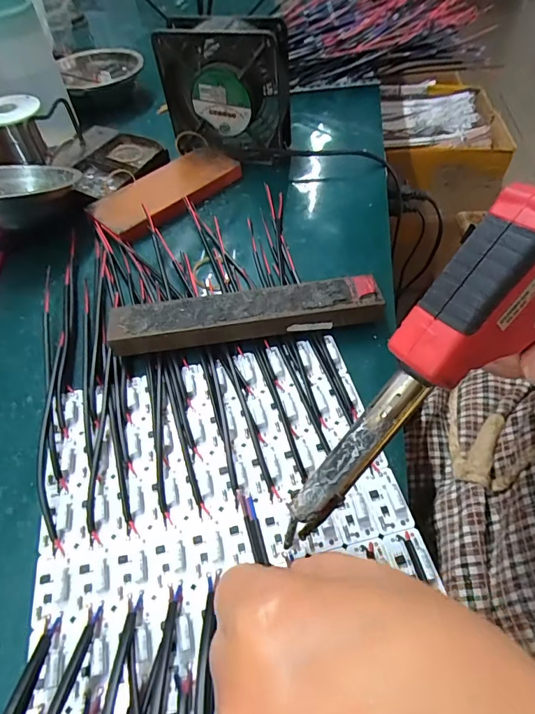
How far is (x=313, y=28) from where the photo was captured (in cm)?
58.4

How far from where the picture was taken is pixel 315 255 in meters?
0.370

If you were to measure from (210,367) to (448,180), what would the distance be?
96.1 cm

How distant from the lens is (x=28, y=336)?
1.080 feet

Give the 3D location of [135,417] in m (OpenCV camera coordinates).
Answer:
(-0.085, 0.039, 0.277)

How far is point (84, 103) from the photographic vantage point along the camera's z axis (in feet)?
1.833

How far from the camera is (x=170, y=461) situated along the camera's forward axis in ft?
0.843

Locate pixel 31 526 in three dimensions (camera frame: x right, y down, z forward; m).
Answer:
(-0.132, 0.094, 0.239)

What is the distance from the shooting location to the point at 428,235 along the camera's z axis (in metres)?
0.597

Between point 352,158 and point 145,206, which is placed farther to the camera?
point 352,158

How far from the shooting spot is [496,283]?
0.514 ft

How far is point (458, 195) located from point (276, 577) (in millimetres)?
1099

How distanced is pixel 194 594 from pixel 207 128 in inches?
16.82

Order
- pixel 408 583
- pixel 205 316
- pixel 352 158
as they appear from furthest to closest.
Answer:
pixel 352 158
pixel 205 316
pixel 408 583

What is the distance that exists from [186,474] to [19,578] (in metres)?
0.098

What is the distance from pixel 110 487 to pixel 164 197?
0.280m

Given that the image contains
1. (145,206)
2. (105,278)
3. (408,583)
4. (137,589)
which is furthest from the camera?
(145,206)

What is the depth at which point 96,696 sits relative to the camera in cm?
18.9

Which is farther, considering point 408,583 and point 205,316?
point 205,316

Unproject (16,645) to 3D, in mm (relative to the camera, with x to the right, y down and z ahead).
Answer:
(-120, 138, 205)

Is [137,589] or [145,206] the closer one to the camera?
[137,589]

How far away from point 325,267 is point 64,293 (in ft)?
0.705

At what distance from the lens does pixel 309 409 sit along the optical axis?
0.272 meters
